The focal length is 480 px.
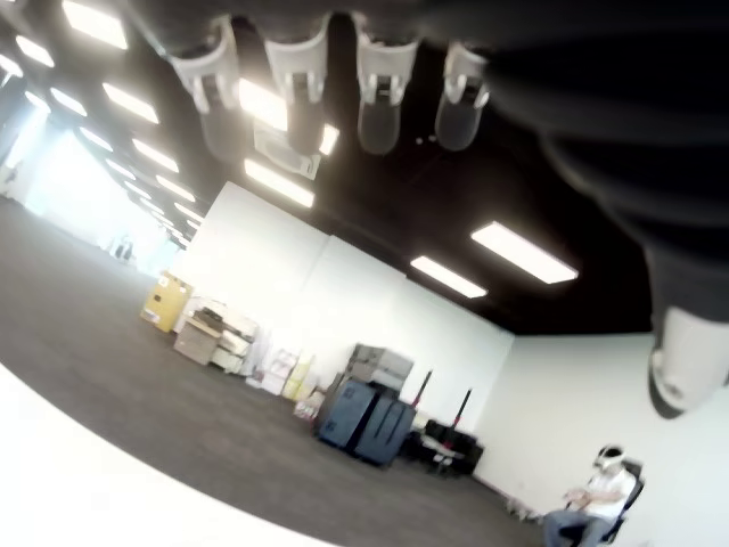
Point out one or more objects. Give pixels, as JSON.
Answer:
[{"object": "seated person", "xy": [591, 500]}]

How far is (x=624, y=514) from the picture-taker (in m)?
3.437
